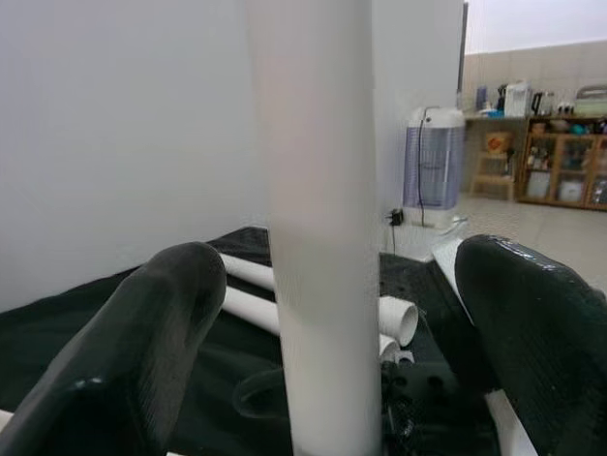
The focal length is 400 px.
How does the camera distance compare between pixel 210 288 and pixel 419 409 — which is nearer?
pixel 210 288

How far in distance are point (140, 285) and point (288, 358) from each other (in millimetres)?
60

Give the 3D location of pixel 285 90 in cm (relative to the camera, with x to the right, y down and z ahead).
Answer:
(-0.4, -3.1, 8.9)

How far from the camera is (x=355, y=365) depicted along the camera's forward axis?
11.4 centimetres

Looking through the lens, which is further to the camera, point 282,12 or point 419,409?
point 419,409

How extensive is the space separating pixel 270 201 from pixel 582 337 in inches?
2.81

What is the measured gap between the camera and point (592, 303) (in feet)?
0.21

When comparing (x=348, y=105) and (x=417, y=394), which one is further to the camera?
(x=417, y=394)

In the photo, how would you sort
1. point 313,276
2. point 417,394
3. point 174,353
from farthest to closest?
point 417,394, point 313,276, point 174,353

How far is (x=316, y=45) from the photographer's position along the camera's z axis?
8.4 centimetres

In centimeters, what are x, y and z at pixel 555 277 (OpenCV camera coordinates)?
(4.5, 0.9, 7.0)

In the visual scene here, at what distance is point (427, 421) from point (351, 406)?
39 millimetres

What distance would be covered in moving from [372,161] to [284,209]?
1.02 inches

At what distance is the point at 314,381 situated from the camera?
0.11 meters

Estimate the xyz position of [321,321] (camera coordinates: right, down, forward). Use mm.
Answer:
(5, 26, 107)

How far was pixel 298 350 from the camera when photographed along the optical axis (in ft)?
0.37

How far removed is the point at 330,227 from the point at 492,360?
0.05m

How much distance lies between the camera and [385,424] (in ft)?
0.45

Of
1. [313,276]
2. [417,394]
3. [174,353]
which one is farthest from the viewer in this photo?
[417,394]

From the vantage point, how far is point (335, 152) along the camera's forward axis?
0.308 feet

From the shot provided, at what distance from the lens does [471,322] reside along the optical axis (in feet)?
0.34

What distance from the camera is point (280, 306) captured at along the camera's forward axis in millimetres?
114
